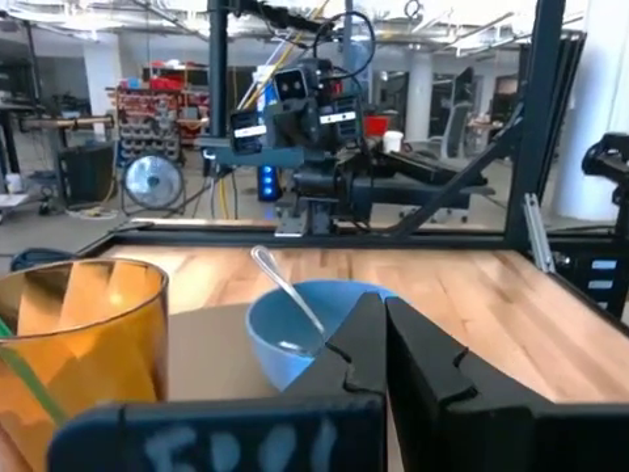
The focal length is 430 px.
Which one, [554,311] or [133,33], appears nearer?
[554,311]

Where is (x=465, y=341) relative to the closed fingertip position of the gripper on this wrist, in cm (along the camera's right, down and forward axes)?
(11.5, 7.3, 25.6)

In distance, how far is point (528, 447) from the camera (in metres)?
0.037

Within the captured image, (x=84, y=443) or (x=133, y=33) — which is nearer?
(x=84, y=443)

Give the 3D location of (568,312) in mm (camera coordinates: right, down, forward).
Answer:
(251, 76, 398)

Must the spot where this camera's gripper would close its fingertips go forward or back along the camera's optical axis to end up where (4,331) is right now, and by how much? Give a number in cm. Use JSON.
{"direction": "forward", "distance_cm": 8.2}

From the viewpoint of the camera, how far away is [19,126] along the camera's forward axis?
3657mm

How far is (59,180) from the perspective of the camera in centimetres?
347.4

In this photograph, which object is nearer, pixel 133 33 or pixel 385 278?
pixel 385 278

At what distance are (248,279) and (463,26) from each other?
3.438 metres

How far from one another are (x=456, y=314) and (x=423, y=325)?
1.132 ft

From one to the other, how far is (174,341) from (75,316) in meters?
0.150

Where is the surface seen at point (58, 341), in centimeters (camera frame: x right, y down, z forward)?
(-10.3, 4.3, 17.9)

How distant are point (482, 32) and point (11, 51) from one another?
12.207 ft

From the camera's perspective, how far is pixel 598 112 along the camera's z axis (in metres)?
3.358

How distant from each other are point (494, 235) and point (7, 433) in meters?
0.571

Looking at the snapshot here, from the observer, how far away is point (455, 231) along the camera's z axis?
597mm

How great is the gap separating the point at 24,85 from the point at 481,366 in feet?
14.603

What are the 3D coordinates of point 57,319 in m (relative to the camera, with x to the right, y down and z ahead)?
(-0.133, 0.043, 0.230)

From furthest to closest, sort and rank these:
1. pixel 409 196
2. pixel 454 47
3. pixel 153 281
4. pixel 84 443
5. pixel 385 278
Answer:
pixel 454 47 > pixel 409 196 > pixel 385 278 > pixel 153 281 > pixel 84 443

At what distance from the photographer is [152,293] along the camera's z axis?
0.231 metres

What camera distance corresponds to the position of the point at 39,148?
3796 millimetres

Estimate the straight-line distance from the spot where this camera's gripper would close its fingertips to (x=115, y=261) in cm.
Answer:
18.2

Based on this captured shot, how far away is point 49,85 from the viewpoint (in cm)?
381.0

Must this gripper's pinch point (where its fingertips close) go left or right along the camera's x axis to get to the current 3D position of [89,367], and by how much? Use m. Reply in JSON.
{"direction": "left", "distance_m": 0.115}

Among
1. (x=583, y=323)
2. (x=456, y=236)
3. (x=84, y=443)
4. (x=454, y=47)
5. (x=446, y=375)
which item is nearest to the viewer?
(x=84, y=443)

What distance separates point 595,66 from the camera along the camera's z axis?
3261mm
